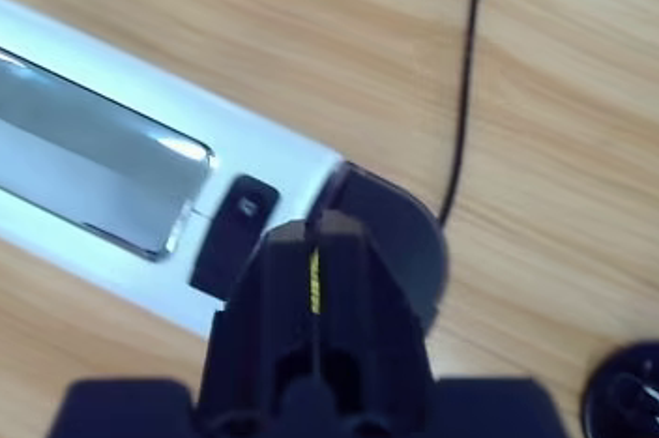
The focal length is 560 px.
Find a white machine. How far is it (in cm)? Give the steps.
Location: (21, 124)
Opposite edges: (77, 274), (170, 76)
Apparent span = √((170 − 77)² + (274 − 76)²) = 219 px
True span ≈ 9.1 cm
Depth = focal length × true span ÷ apparent span = 560 × 9.1 ÷ 219 = 23.3 cm
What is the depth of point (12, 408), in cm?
43.5
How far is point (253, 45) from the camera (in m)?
0.435
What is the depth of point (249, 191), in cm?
21.2
